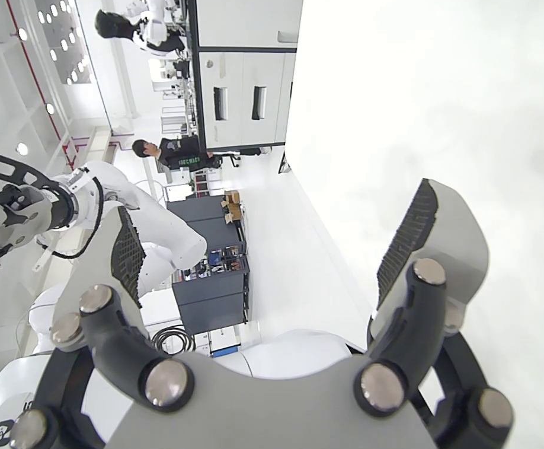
Operator: Distance from camera to the surface at (7,416) minus distance to the surface at (497,381): what is it in inches? No need to be exact.
Robot: 4 inches
Operator: If I drew a straight line from the surface at (269,20) to the surface at (208,104), how long would it be in inches? No need to be exact.
Robot: 12 inches
Operator: how far away is the surface at (51,32) from the camera in this shot
Give it in inches. No need to be exact.
Robot: 185 inches
